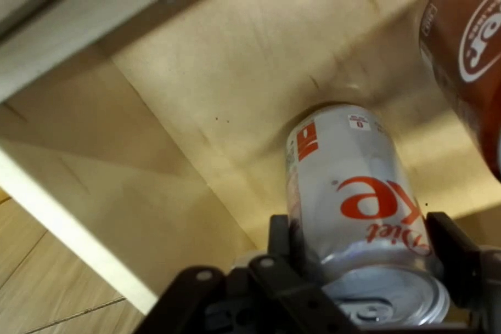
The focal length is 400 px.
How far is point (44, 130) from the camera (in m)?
0.150
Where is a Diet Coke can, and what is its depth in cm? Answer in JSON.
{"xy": [358, 225], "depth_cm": 13.6}
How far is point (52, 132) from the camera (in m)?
0.153
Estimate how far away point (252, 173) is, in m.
0.238
